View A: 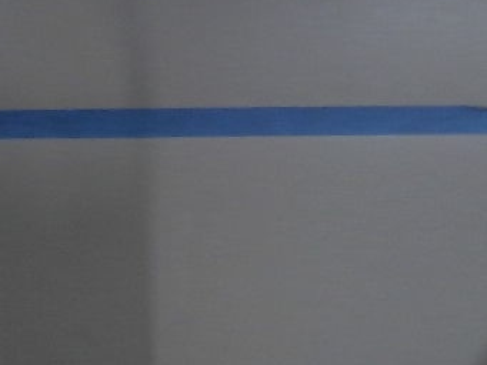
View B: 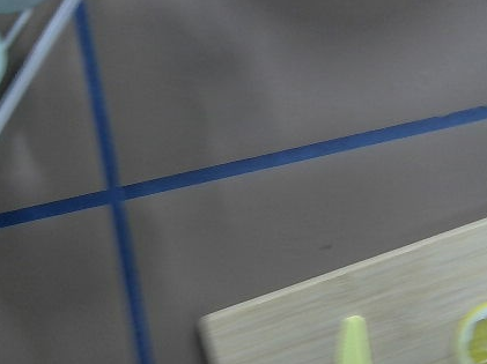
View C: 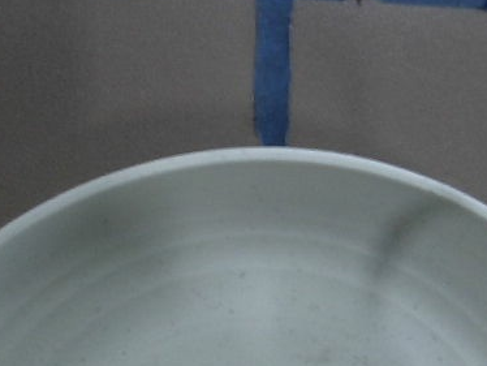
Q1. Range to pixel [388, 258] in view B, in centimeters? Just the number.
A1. 36.1

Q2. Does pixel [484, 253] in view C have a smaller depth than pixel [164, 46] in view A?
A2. Yes.

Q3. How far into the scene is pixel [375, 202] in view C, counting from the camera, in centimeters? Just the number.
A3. 14.6

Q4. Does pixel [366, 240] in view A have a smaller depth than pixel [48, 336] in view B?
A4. Yes.

